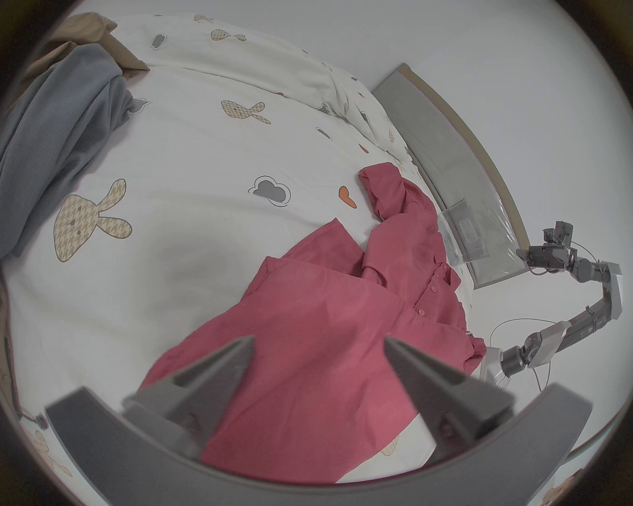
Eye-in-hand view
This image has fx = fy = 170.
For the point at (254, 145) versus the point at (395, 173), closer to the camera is the point at (254, 145).
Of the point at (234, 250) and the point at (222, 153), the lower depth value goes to the point at (234, 250).
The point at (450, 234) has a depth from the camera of 21 in.
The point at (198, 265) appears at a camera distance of 5 in.
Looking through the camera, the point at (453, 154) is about 28 in away.
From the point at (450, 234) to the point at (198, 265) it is 29 in.
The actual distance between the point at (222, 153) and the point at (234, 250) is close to 5 in.
